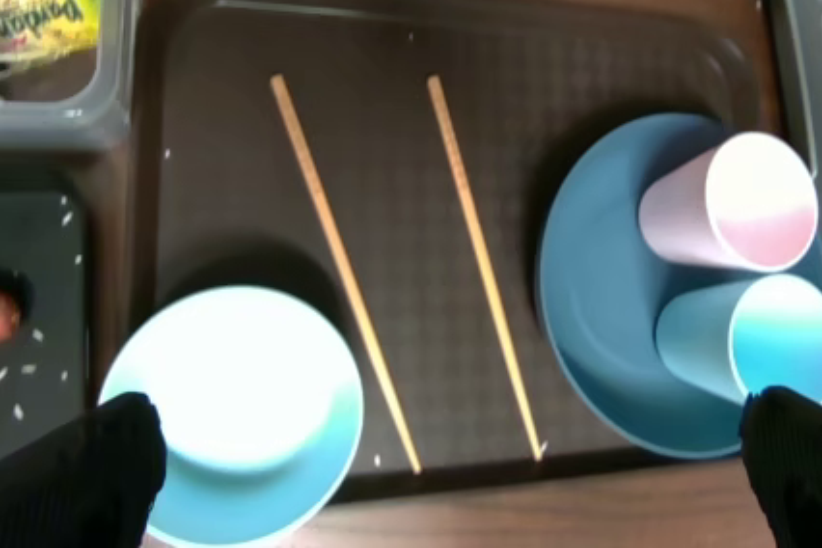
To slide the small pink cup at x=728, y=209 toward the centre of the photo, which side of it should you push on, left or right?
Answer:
Right.
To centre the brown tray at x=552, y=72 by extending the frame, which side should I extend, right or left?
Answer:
Right.
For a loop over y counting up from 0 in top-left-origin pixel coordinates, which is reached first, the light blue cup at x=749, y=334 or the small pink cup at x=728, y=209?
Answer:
The small pink cup.
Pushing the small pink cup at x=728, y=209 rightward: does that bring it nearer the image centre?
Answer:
No.
